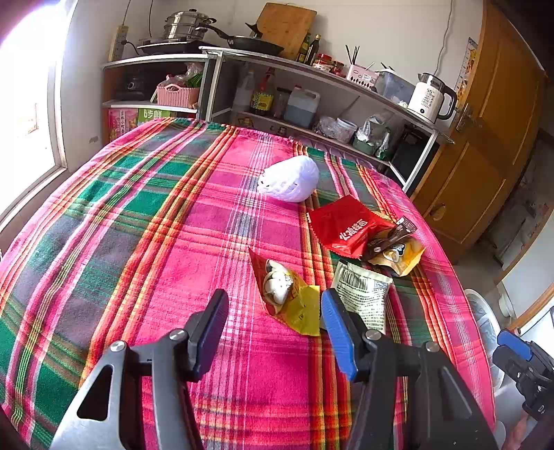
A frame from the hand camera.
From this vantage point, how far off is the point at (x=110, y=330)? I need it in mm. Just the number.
96
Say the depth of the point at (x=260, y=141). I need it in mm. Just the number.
382
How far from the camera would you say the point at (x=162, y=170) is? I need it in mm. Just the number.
231
